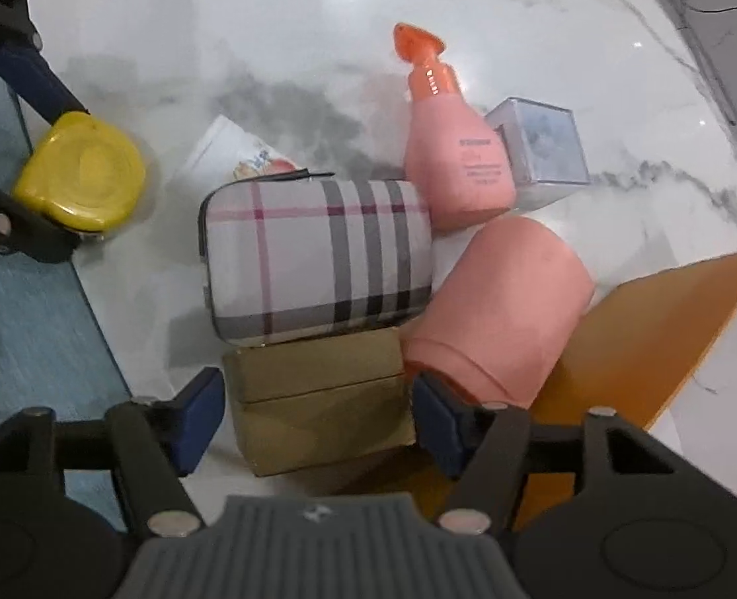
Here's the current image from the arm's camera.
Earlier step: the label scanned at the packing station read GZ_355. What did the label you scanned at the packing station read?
The label read GZ_355.
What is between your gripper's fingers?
A small brown box.
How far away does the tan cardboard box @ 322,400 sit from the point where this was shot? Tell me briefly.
Depth: 164 mm.
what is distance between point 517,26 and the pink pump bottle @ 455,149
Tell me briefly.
Straight line: 166 mm.
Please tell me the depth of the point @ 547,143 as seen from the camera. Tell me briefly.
235 mm, roughly.
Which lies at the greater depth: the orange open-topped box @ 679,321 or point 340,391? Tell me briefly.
That's the orange open-topped box @ 679,321.
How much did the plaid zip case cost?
I can't tell from the photo.
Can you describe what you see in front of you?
Several household items, including a plaid zip case, a pink pump bottle, a pink cylinder and a clear plastic box, sit on a pale marbled surface, with a round yellow object off to the left.
